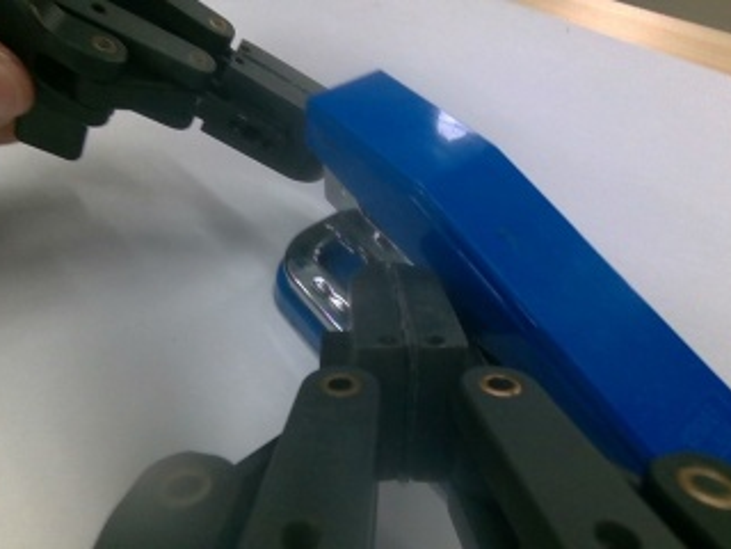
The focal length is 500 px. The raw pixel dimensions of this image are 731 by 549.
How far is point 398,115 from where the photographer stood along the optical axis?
0.359 feet

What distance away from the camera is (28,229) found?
174 mm

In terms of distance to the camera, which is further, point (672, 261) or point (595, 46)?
point (595, 46)

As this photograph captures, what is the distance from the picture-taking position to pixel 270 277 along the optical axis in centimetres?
15.5

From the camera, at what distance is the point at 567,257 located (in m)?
0.09

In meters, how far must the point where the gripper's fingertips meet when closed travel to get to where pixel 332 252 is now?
0.03

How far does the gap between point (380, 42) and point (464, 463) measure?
24.5 centimetres

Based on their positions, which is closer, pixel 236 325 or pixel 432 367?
pixel 432 367

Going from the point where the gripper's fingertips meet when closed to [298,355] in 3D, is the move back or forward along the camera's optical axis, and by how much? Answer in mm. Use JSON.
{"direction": "forward", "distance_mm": 23}

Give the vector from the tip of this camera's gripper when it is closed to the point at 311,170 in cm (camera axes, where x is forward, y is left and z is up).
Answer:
(3.2, 2.0, 3.7)

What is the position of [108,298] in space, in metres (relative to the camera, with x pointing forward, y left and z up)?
(0.151, 0.080, -0.008)

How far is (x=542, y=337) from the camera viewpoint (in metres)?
0.09

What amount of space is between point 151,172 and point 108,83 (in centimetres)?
8.8

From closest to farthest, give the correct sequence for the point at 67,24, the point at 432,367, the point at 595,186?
the point at 432,367, the point at 67,24, the point at 595,186

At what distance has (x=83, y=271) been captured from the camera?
6.27 inches

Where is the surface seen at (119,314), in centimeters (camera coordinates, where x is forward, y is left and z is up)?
(14.7, 7.4, -1.2)

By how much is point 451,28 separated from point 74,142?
0.21 m

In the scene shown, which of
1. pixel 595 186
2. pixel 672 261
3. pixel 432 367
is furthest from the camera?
pixel 595 186

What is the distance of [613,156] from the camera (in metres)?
0.19

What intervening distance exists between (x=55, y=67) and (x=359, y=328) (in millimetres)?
94

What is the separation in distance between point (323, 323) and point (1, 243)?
12.9 centimetres

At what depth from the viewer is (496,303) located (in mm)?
90

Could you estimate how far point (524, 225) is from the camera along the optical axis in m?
0.10

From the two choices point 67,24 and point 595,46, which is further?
point 595,46

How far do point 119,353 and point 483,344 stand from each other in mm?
103

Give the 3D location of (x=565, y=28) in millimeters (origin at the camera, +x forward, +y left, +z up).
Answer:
(267, -106, 131)

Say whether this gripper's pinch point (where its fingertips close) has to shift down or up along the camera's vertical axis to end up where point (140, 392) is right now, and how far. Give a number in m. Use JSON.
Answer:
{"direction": "down", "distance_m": 0.025}
